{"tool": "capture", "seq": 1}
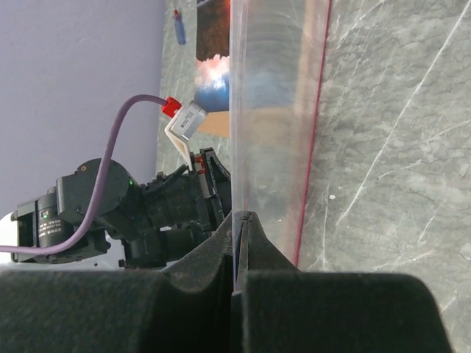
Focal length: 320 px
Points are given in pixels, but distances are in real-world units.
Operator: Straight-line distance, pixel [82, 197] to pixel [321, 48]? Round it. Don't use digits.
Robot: Thirty centimetres.
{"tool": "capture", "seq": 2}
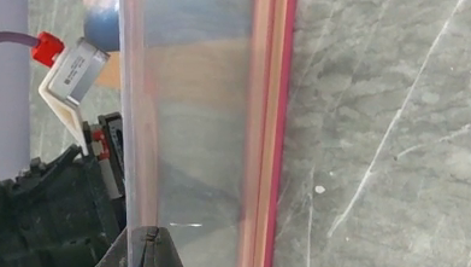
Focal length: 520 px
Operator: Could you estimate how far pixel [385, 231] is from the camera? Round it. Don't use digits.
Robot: Thirty-three centimetres.
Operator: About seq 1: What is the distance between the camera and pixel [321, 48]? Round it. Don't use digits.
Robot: Thirty-seven centimetres.
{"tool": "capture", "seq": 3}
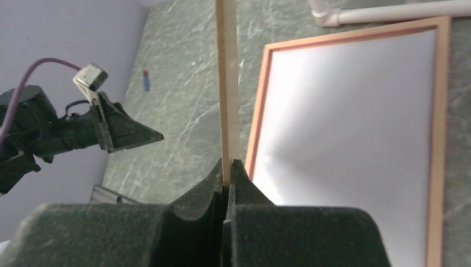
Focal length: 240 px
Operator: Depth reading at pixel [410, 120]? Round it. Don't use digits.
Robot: Thirty-nine centimetres.
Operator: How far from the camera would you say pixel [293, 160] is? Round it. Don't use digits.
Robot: Forty-nine centimetres.
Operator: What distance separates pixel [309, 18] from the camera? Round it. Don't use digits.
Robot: Fifty-four centimetres.
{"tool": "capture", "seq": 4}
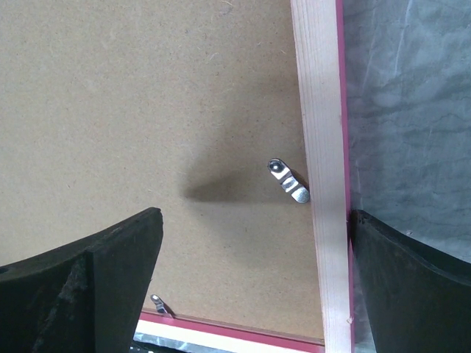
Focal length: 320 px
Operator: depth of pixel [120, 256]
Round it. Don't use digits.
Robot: Eleven centimetres.
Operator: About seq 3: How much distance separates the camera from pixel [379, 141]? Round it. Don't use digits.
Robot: Forty-one centimetres.
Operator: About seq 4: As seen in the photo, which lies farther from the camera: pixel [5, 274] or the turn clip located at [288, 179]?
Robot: The turn clip located at [288, 179].
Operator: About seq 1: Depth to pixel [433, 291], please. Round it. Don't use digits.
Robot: Twenty-seven centimetres.
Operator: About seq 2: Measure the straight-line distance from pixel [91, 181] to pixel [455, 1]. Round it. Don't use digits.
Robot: Twenty-four centimetres.
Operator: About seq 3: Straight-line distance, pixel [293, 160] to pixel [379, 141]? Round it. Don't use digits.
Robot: Sixteen centimetres.
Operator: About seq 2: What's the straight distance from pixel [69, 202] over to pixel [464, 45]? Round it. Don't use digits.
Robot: Twenty-five centimetres.
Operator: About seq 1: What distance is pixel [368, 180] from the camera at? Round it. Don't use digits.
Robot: Thirty-two centimetres.
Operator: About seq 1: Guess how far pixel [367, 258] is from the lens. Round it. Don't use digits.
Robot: Thirty-three centimetres.
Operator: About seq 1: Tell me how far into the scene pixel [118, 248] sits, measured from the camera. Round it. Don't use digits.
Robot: Fifty-three centimetres.
